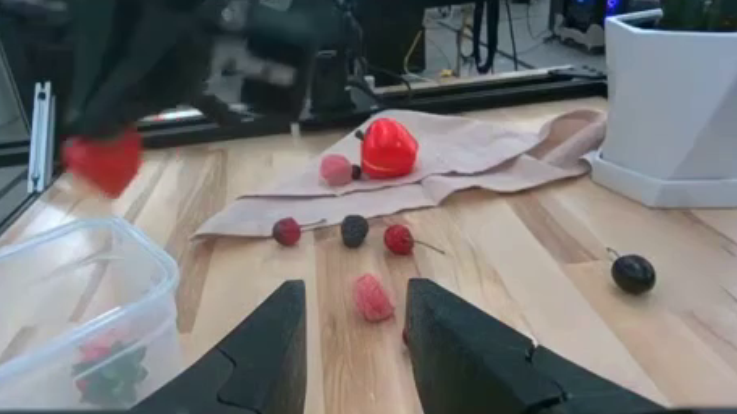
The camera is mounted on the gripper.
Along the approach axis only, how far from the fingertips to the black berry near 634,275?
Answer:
The approach depth from the fingertips to the black berry near 634,275 is about 20.5 cm.
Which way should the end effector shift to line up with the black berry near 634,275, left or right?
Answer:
Compared with the jaws, the black berry near 634,275 is off to the right.
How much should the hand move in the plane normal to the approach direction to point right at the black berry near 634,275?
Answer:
Aligning the claw with the black berry near 634,275 in the gripper frame takes 20.2 cm right and 10.4 cm down.
